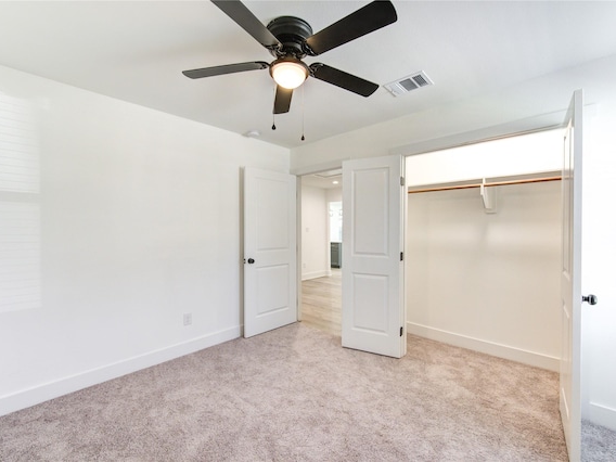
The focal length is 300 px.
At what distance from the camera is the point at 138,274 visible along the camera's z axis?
107 inches

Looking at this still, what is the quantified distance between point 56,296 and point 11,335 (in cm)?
35

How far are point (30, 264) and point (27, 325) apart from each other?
0.45 metres

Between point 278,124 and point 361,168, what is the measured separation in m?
1.01

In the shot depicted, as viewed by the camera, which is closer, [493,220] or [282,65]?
[282,65]

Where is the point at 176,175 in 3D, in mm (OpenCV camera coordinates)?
(-1332, -566, 2980)

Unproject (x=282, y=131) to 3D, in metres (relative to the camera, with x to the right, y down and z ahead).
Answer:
(-0.30, -1.15, 3.41)

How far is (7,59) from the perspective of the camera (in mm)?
1993

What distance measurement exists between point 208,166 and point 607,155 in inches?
131

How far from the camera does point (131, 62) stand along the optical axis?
79.7 inches

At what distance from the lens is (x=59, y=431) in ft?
6.18

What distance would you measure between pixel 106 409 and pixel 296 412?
4.46 ft

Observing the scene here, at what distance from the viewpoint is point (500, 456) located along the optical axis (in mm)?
1680

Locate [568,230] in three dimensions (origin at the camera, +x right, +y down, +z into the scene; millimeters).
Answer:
(1506, -4, 1722)

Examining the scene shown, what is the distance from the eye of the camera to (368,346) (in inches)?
121

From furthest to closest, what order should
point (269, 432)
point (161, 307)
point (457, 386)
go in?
point (161, 307) → point (457, 386) → point (269, 432)

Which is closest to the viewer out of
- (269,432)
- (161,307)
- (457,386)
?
(269,432)

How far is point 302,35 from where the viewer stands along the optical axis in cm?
160

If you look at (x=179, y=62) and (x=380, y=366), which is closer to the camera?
(x=179, y=62)

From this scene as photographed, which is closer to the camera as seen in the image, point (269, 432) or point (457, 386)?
point (269, 432)

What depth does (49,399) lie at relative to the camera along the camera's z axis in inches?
87.4

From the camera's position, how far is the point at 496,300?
118 inches

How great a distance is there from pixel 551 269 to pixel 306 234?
5.17 m
